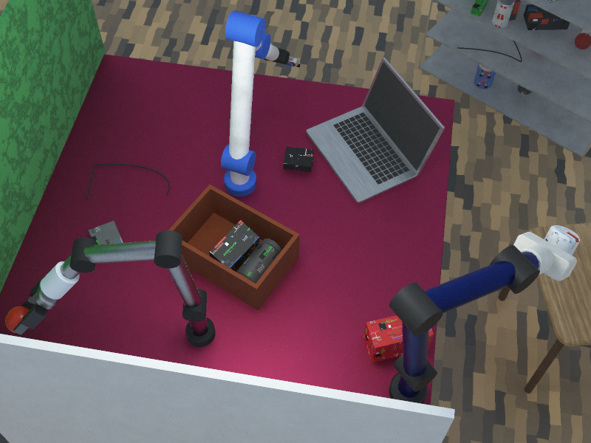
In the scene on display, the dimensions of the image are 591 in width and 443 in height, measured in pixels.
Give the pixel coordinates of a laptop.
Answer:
(379,137)

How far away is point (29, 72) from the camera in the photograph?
6.854ft

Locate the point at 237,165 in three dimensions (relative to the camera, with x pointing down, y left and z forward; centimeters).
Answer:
(-15.9, 16.3, 218.8)

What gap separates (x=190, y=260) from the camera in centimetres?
210.4

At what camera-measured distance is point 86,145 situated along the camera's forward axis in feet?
7.86

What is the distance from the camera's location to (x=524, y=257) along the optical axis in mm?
1629

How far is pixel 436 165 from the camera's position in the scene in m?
2.36

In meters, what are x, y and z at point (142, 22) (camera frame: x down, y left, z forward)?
(-0.996, 0.763, 3.891)

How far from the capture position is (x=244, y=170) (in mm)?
2190

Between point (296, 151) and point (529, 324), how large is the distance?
1.25 meters

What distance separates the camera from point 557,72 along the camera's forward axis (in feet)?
11.22

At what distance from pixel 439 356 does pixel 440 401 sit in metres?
0.17

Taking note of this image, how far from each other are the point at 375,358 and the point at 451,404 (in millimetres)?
939

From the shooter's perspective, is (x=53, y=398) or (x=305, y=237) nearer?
(x=53, y=398)

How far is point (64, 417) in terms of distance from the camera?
6.722 ft

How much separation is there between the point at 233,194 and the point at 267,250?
26.1cm

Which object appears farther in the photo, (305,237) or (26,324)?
(305,237)

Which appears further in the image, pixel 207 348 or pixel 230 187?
pixel 230 187
